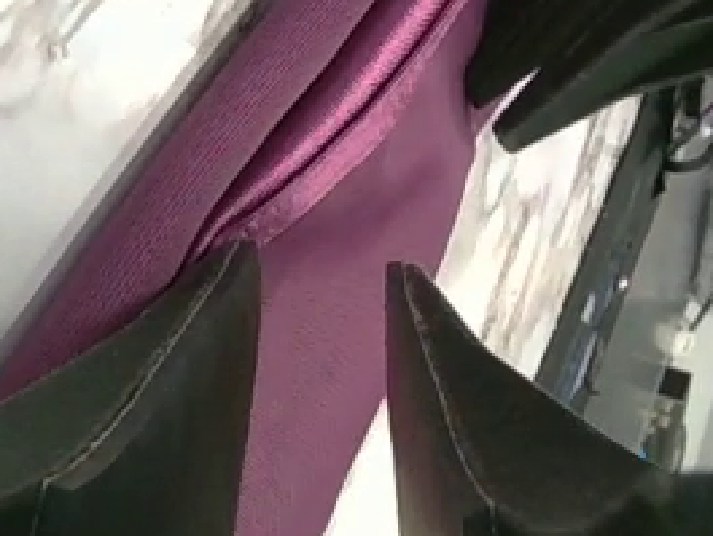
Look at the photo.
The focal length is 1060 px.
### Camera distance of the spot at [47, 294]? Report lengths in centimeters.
12.3 centimeters

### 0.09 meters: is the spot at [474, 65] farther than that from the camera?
Yes

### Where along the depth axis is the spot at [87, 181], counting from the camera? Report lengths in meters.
0.123 meters

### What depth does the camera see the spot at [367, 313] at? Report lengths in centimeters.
19.9 centimeters

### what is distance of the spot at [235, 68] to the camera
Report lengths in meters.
0.142 meters

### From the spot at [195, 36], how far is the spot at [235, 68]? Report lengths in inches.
0.4 inches

